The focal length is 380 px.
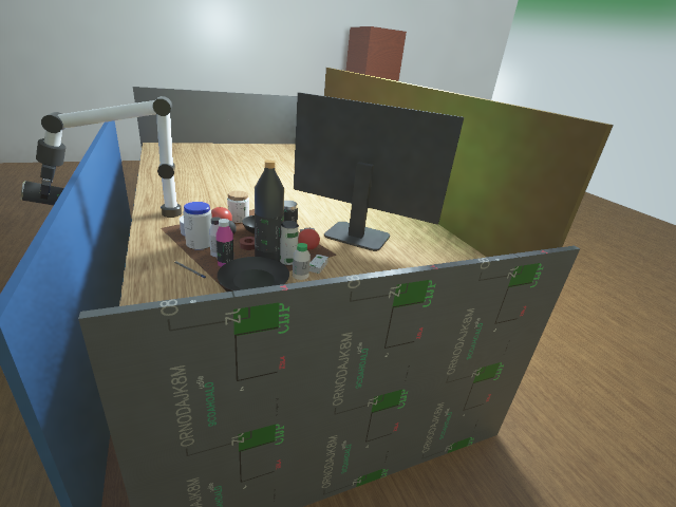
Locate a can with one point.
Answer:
(35, 194)

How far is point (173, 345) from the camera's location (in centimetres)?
71.1

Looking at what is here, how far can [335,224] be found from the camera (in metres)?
1.486

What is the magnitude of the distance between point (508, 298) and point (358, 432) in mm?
568

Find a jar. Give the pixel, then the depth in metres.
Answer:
[238, 205], 1.387 metres

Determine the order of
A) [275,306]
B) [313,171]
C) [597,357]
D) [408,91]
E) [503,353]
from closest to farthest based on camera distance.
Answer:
1. [275,306]
2. [503,353]
3. [313,171]
4. [408,91]
5. [597,357]

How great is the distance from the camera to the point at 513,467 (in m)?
1.337

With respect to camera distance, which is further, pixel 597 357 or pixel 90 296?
pixel 597 357

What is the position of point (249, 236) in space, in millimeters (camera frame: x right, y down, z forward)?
(-313, -62, 1345)

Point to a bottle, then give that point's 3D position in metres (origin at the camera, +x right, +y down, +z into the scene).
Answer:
(268, 212), at (-0.202, -0.119, 1.109)

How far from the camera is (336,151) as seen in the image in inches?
52.19

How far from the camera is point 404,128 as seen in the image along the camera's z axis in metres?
1.203

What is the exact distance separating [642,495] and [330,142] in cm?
161.5

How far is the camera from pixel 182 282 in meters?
1.052

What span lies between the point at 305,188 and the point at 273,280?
1.548 feet

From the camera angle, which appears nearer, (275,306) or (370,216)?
(275,306)

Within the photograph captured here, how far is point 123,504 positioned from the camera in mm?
1112

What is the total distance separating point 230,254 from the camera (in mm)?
1134

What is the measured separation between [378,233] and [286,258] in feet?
1.398

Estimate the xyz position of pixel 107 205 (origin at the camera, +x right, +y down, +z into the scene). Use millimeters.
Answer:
(-1040, -216, 1707)
